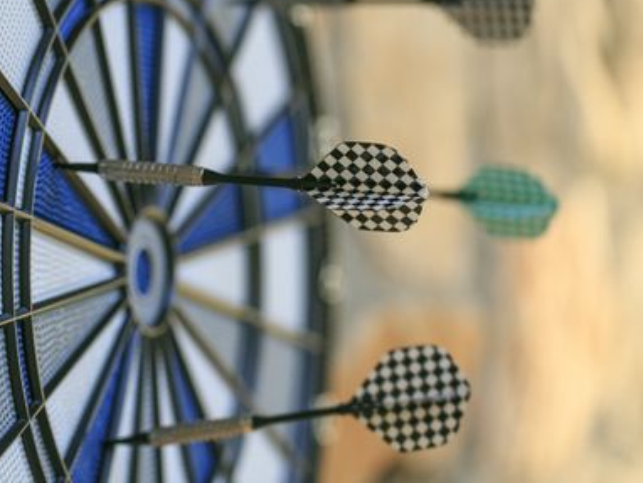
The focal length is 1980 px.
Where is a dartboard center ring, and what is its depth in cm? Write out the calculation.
Location: (150, 270)
Edge pixels: (150, 207), (150, 334)
Size in pixels = 334 - 207 = 127 px
Physical size ≈ 4.3 cm
Distance from the camera = focal length · physical size / size in pixels = 1980 · 4.3 / 127 = 67.0 cm
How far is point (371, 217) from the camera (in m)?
0.578
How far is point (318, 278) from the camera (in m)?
0.864
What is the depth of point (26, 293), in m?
0.585
